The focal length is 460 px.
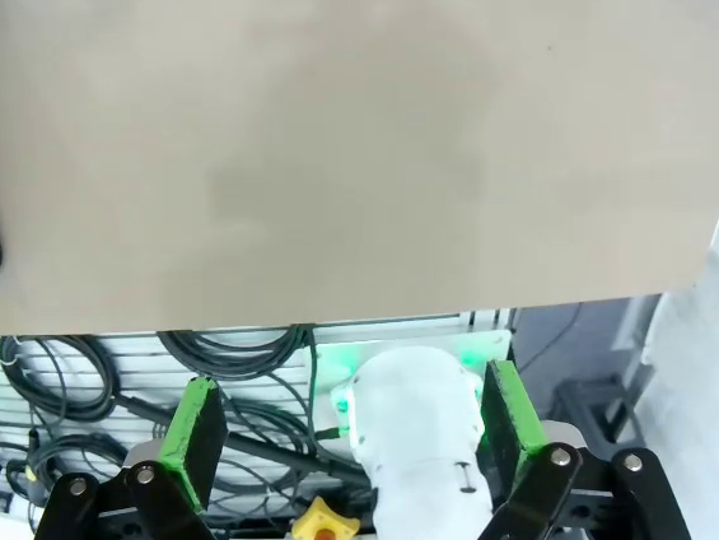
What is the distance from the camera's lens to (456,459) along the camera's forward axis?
16.14 inches

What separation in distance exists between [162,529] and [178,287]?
239 mm

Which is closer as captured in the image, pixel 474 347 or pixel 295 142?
pixel 295 142

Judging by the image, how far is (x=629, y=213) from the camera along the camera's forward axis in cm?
28.9

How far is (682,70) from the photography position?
233 mm

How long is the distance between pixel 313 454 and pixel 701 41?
0.636 metres

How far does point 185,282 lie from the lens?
0.293 m

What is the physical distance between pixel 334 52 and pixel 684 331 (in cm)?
163.8

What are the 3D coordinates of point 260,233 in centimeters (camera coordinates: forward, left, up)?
(27.8, 6.1, 2.2)

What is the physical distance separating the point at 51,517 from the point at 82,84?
9.23 inches

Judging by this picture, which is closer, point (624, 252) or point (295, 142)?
point (295, 142)

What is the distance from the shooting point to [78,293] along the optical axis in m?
0.291

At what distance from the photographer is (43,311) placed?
0.297 meters

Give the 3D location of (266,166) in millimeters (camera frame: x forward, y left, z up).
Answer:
(256, 53, 59)

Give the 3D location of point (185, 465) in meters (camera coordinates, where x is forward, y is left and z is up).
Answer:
(0.097, 0.041, -0.046)

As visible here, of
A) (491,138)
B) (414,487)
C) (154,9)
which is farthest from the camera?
(414,487)

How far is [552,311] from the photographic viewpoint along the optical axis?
5.029ft

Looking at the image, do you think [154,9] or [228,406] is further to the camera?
[228,406]

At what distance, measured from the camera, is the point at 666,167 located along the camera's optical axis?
0.271 meters

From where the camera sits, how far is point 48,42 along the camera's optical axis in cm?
19.9

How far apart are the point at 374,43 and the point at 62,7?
178 millimetres

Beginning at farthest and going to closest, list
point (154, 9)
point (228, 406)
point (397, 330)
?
point (228, 406) > point (397, 330) > point (154, 9)

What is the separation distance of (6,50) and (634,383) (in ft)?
6.999
